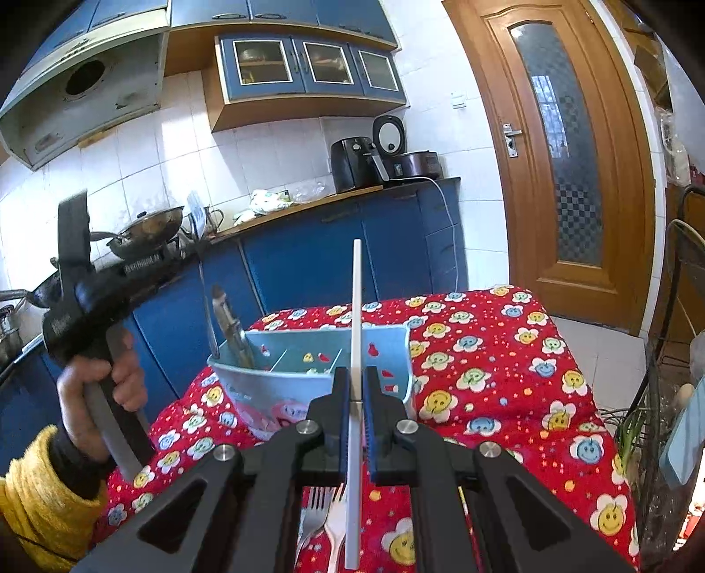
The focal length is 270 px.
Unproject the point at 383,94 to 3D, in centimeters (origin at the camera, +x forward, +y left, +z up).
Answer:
(118.5, -17.2, 120.3)

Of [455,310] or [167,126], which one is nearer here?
[455,310]

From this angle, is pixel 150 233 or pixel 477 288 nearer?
pixel 150 233

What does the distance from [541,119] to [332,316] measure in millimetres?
1335

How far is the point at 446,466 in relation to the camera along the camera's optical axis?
60 millimetres

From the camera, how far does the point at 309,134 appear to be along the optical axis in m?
1.294

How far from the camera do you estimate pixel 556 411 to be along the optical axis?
8.07 inches

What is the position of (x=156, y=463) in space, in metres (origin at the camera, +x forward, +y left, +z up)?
(0.237, 0.258, -0.206)

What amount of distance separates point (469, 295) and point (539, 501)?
0.453m

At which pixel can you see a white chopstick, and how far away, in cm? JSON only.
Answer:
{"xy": [355, 318], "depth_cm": 13.9}

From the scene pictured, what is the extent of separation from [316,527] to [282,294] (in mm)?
760

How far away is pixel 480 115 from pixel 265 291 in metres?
1.374

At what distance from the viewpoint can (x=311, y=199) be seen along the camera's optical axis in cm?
110.4

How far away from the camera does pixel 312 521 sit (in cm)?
16.7

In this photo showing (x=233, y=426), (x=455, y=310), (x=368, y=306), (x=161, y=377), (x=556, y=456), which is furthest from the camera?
(x=161, y=377)

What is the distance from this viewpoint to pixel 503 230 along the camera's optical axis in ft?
4.250

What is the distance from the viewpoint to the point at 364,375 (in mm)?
117

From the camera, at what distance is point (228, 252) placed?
0.725 metres
